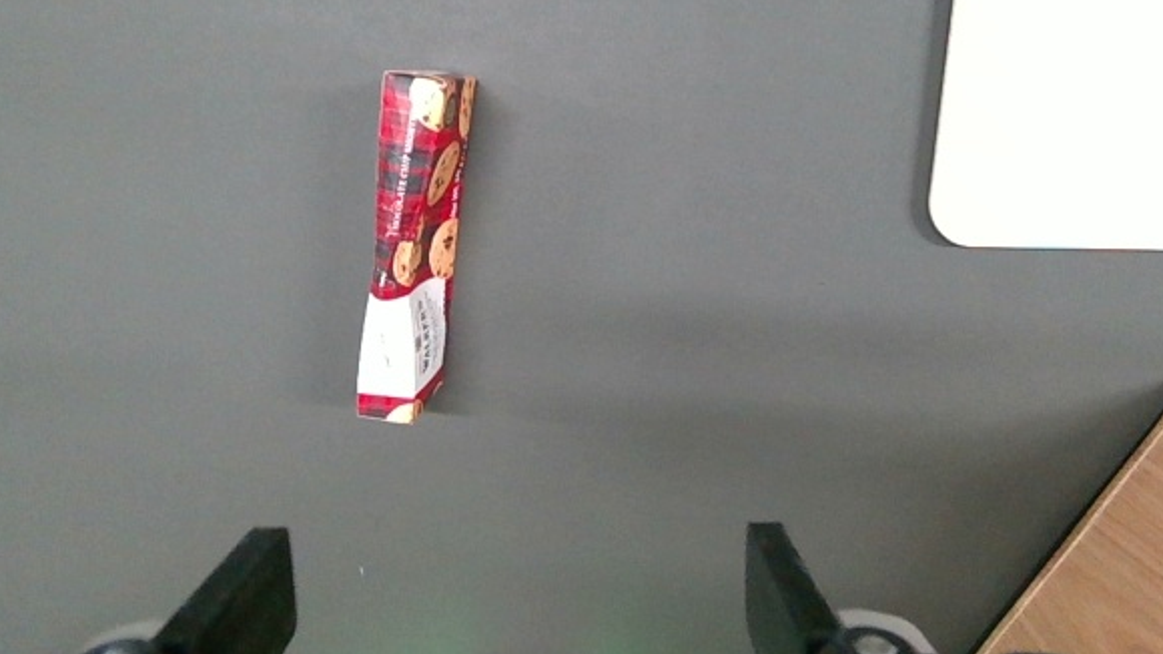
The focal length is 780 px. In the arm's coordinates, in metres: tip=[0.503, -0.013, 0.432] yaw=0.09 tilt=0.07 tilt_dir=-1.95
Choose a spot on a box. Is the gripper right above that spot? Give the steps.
Box: pixel (412, 245)
Where the gripper would land: (569, 218)
Gap right in the picture ≈ -0.101 m
Gap up in the picture ≈ -0.004 m
Picture right, in the arm's axes = (cos(yaw), sin(yaw)) = (cos(0.09), sin(0.09)) = (0.996, 0.090)
Picture up, in the arm's axes = (-sin(yaw), cos(yaw)) = (-0.090, 0.996)
Move = gap right × picture right + gap up × picture up = -0.101 × (0.996, 0.090) + (-0.004) × (-0.090, 0.996) = (-0.100, -0.013) m
New position = tip + move = (0.503, -0.013) + (-0.100, -0.013) = (0.403, -0.026) m
Distance to move = √((-0.100)² + (-0.013)²) = 0.101 m
Lined up (within 0.02 m)? 0.101 ≥ 0.02, so no
